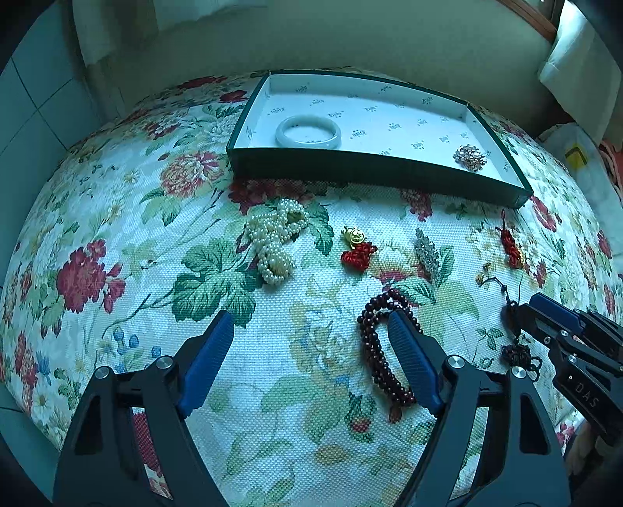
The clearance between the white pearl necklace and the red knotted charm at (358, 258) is 3 cm.
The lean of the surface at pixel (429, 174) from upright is 5°.
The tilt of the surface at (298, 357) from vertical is 90°.
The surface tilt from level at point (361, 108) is 1°.
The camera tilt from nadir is 29°.
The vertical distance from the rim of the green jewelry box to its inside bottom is 3 cm.
